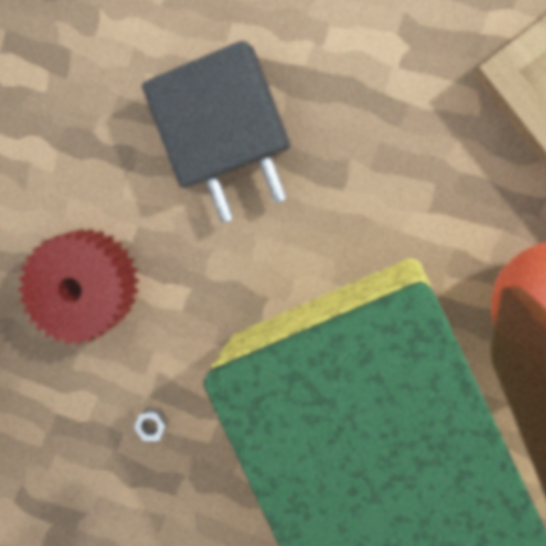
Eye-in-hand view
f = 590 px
<question>Which is farther away in this picture, the sponge at (394, 494) or the nut at (147, 430)? Answer in a sentence.</question>
<answer>Of the sponge at (394, 494) and the nut at (147, 430), the one farther from the camera is the nut.</answer>
<question>What depth would a depth sensor at the camera report for the charger at (219, 121) in m? Answer in a sentence.</question>
<answer>The estimated depth of the charger at (219, 121) from the camera is 0.178 m.</answer>
<question>Could you estimate how far point (32, 2) is from the camera in m? Answer in a sentence.</question>
<answer>Looking through the camera, point (32, 2) is about 0.195 m away.</answer>
<question>Does the camera see point (221, 383) from a shorter distance than the gear at (61, 294)? (Y/N)</question>
<answer>Y</answer>
